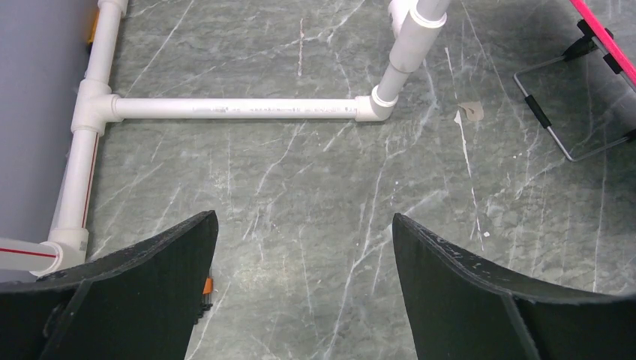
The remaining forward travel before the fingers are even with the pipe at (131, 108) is 23.9 cm.
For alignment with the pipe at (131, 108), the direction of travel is left.
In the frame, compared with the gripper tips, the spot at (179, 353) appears lower.
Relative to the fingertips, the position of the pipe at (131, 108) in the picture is higher.
